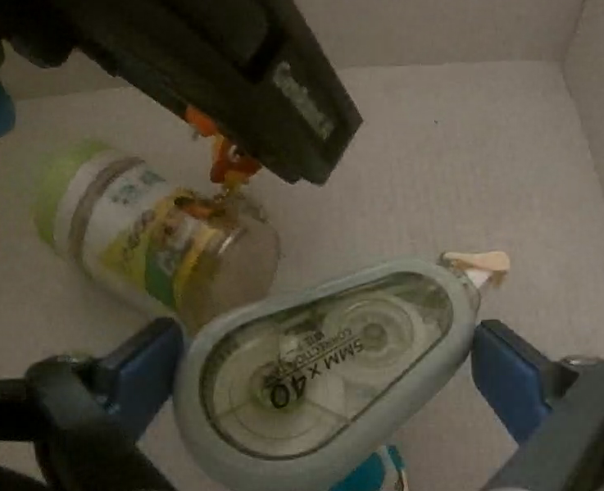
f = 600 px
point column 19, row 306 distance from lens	21.3 cm
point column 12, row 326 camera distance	21.0 cm
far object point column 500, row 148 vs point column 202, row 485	point column 500, row 148
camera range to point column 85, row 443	7.0 cm
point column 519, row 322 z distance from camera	20.5 cm
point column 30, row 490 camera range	6.0 cm
